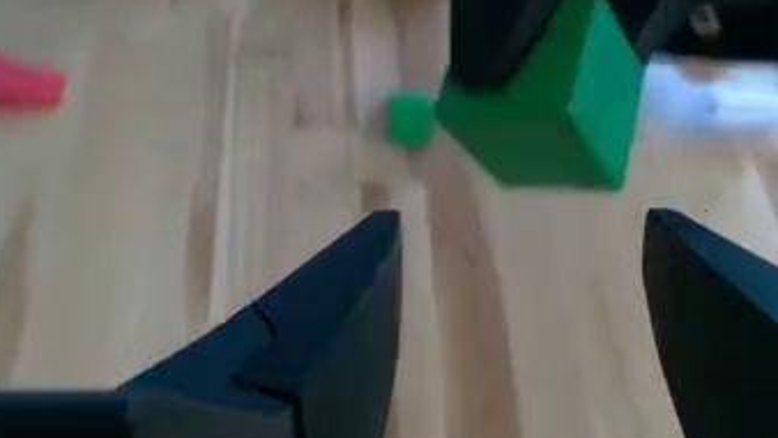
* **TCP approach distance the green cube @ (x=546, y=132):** 3.4 cm
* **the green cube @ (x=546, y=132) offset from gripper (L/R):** right 0.6 cm
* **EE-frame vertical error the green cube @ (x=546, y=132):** up 0.3 cm
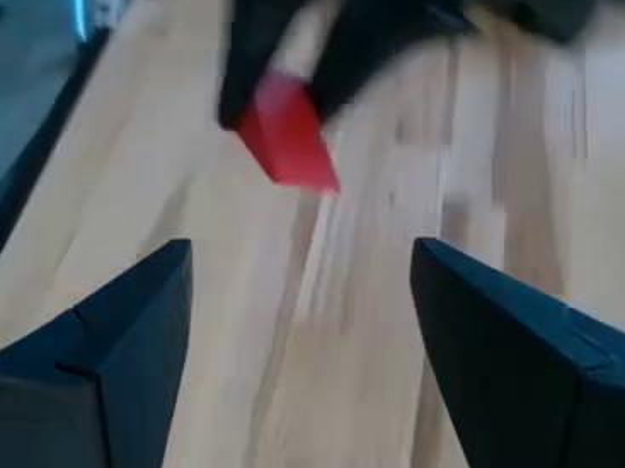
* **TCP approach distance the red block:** 10.0 cm
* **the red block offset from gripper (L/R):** left 0.1 cm
